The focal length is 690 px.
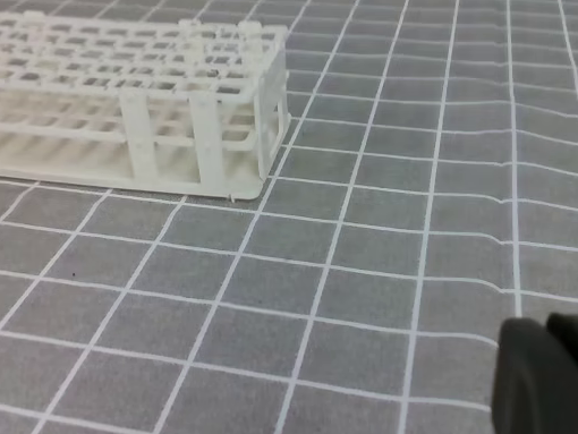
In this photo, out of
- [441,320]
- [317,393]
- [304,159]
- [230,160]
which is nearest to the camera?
[317,393]

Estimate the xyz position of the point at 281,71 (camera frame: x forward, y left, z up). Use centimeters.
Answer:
(43.3, 0.5, 9.1)

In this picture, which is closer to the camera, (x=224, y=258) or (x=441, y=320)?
(x=441, y=320)

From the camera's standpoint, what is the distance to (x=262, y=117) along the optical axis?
0.397 m

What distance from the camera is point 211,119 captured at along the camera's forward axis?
1.218 feet

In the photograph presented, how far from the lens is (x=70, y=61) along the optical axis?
1.366 ft

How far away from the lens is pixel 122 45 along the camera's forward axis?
43.9 cm

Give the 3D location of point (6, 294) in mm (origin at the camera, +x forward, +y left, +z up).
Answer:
(345, 141, -39)

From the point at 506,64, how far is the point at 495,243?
23.8 centimetres

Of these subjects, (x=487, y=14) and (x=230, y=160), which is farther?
(x=487, y=14)

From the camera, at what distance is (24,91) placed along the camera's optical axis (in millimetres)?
385

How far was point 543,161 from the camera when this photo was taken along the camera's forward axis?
43.0cm

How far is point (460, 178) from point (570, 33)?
0.874ft

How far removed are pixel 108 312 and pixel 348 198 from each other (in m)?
0.152

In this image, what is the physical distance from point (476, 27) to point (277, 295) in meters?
0.386

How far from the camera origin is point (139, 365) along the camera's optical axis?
11.98 inches

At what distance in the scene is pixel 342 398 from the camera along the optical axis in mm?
286

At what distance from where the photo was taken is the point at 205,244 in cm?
37.2

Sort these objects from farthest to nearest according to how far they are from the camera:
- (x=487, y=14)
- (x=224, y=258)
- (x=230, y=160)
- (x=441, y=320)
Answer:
(x=487, y=14)
(x=230, y=160)
(x=224, y=258)
(x=441, y=320)

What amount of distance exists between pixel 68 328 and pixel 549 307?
22.6 cm

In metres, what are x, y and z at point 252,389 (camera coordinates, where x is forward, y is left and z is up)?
(0.292, 0.016, -0.073)

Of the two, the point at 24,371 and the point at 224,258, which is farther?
the point at 224,258

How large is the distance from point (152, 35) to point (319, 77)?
0.141m
